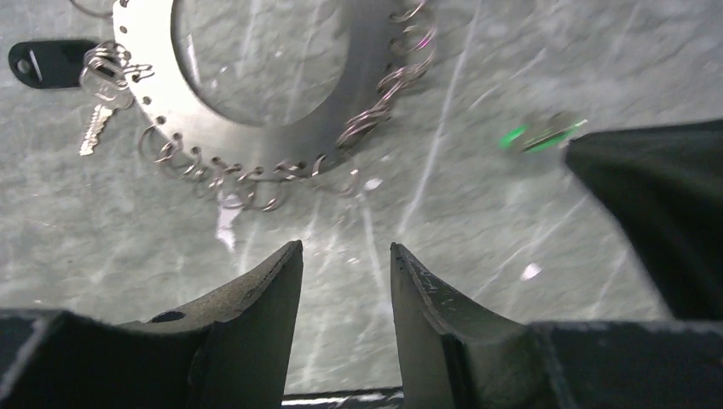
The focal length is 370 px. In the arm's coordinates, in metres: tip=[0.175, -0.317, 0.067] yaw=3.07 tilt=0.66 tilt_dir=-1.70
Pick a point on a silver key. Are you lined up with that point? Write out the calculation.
Silver key: at (112, 93)
Where the gripper would land if it went straight down: (345, 214)
Offset right in the picture ≈ -0.121 m
Offset up in the picture ≈ 0.065 m
Picture right, in the arm's axes = (cos(yaw), sin(yaw)) = (cos(3.07), sin(3.07)) = (-0.997, 0.072)
Picture up, in the arm's axes = (-sin(yaw), cos(yaw)) = (-0.072, -0.997)
Move = offset right · picture right + offset up · picture up = -0.121 · (-0.997, 0.072) + 0.065 · (-0.072, -0.997) = (0.116, -0.074) m
Goal = tip + move = (0.175, -0.317) + (0.116, -0.074) = (0.291, -0.391) m
Length of the move = √(0.116² + (-0.074)²) = 0.138 m
Lined up (within 0.02 m)? 0.138 ≥ 0.02, so no
